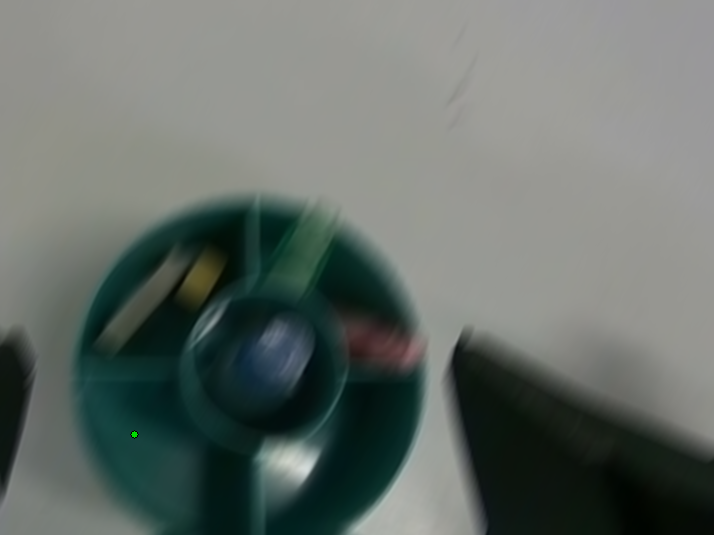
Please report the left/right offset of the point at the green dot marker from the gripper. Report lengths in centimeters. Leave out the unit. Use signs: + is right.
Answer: -6.2
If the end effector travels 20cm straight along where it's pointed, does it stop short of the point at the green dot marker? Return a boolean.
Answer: false
